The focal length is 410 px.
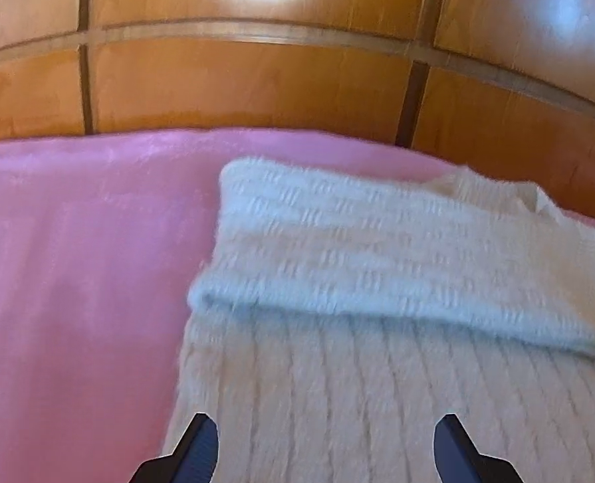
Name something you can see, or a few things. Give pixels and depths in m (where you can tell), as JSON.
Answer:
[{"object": "band", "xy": [427, 269]}, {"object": "white knitted sweater", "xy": [361, 475], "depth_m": 0.144}, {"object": "glossy wooden panelled headboard", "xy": [261, 76], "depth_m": 0.434}]

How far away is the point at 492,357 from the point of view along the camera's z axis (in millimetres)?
194

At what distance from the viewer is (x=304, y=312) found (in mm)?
213

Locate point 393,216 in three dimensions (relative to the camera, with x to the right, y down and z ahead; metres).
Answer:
(0.061, -0.017, 0.256)

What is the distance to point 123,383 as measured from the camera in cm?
17.8

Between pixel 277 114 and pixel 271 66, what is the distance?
0.058 m

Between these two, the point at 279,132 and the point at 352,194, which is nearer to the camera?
the point at 352,194

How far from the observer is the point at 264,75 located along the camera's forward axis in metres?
0.433

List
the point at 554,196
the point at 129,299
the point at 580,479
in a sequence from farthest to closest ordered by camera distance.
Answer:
1. the point at 554,196
2. the point at 129,299
3. the point at 580,479

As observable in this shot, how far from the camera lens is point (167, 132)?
0.425 m

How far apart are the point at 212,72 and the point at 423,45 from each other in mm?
234

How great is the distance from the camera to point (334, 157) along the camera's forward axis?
396mm

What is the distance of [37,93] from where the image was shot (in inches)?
16.98

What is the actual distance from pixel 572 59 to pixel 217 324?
1.610 ft

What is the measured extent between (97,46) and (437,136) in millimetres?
417

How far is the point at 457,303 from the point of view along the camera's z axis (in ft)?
0.673

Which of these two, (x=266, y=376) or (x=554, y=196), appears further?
(x=554, y=196)

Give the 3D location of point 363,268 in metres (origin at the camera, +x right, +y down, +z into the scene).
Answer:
(0.035, 0.014, 0.214)
